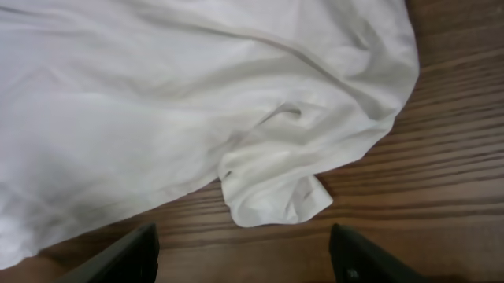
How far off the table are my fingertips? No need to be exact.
15 cm
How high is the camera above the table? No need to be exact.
23 cm
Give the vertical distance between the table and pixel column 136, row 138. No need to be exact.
0 cm
